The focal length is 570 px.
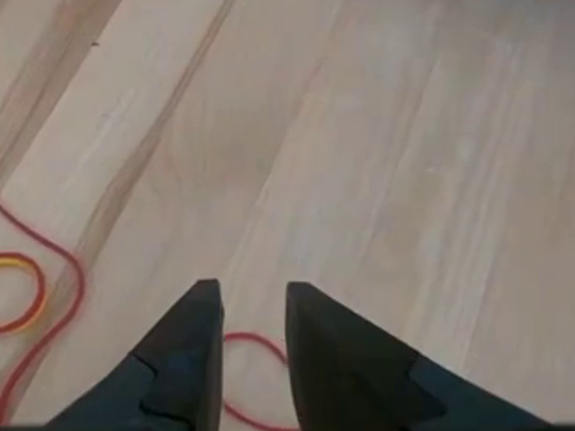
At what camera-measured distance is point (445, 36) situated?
0.889 ft

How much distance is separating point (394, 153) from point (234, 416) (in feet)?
0.403

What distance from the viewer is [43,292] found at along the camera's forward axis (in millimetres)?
202

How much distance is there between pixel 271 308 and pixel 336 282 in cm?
2.7

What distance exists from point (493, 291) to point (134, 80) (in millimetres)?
167

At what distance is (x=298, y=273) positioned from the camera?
22.1 cm

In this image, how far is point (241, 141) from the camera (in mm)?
237

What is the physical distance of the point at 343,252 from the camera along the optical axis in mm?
227

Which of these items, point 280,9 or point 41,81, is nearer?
point 41,81

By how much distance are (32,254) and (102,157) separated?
1.88 inches

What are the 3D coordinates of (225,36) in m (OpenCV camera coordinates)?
(-0.028, -0.080, 0.254)

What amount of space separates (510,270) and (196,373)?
19.2cm

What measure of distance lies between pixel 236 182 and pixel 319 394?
5.91 inches

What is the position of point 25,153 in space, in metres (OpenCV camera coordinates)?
(-0.106, -0.025, 0.219)

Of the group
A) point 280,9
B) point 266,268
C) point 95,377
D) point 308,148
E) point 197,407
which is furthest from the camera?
point 280,9

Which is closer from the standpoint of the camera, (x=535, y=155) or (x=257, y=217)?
(x=257, y=217)

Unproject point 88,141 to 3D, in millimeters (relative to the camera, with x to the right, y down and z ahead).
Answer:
(-82, -30, 226)

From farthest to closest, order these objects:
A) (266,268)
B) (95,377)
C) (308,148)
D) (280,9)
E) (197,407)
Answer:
(280,9) → (308,148) → (266,268) → (95,377) → (197,407)

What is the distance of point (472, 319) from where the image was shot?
0.226 metres

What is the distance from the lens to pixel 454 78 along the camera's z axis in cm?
26.4

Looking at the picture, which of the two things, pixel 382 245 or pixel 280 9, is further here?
pixel 280 9

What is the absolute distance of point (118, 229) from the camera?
0.215 meters

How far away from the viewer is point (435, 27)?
0.892ft
